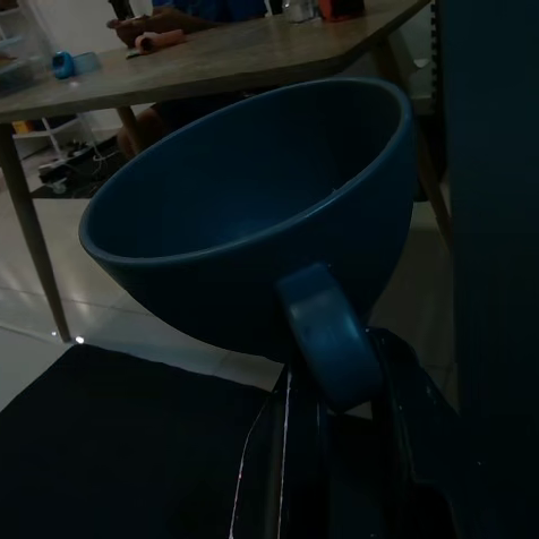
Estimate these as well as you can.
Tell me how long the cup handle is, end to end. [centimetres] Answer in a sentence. Taking its longest dimension, the cup handle measures about 2.7 cm.
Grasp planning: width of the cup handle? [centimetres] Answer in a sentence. The cup handle has a width of 1.2 cm.
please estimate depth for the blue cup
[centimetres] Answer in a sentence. The distance between the camera and the blue cup comes out to 8.8 cm.
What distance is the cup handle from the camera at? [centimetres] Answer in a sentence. The distance between the lens and the cup handle is 7.9 cm.
